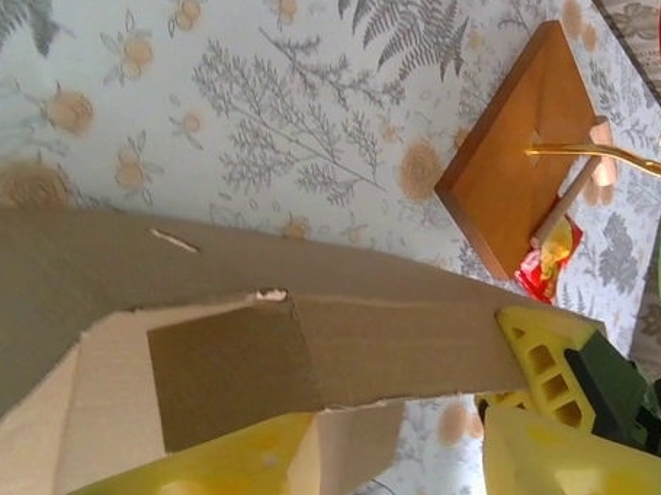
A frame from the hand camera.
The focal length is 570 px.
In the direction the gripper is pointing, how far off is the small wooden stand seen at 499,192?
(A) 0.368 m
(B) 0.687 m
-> A
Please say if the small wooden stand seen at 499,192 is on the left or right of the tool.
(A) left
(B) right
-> B
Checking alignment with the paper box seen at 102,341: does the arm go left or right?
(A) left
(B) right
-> A
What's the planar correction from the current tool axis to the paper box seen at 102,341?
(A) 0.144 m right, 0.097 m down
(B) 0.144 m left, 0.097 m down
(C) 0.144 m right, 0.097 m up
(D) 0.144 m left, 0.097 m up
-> B
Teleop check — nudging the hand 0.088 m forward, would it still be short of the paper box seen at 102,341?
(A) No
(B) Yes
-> B
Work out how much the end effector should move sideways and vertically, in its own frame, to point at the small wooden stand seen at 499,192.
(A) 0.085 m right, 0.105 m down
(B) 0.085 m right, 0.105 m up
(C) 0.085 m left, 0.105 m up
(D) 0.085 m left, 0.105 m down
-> A
